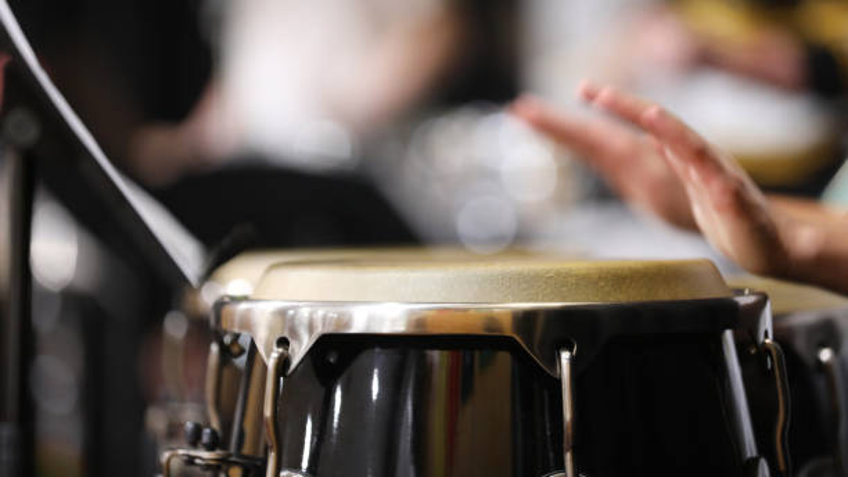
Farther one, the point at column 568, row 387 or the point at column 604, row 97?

point at column 604, row 97

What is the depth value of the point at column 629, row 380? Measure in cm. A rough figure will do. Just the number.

71

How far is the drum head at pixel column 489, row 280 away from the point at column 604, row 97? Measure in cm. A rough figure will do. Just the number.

17

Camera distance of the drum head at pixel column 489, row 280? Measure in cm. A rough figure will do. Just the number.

71

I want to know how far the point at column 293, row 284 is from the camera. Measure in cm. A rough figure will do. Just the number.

76

